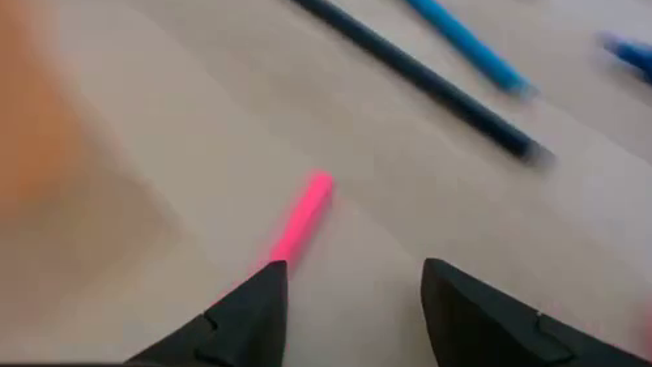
If you measured from the camera, how much farther would the point at x=384, y=80 be than the point at x=481, y=182 in inches? -> 1.2
If you measured from the camera, how much farther would the point at x=498, y=34 be than the point at x=3, y=213 in inches? -> 3.2
If you measured from the camera, how much farther would the point at x=482, y=149 be than the point at x=192, y=244 in inches? -> 1.3
How far does the camera sit from the pink pencil located at x=301, y=216 in inches? -> 5.2
From where this photo was taken, how far away is the point at x=554, y=197 in inches? -> 5.7
